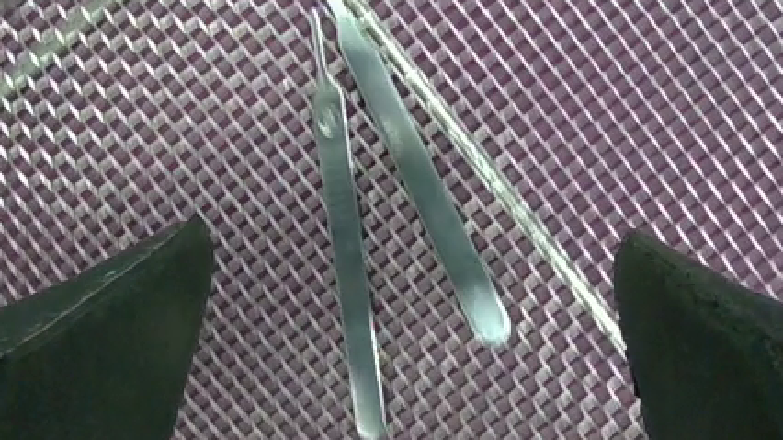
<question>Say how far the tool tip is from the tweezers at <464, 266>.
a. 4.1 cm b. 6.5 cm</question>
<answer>b</answer>
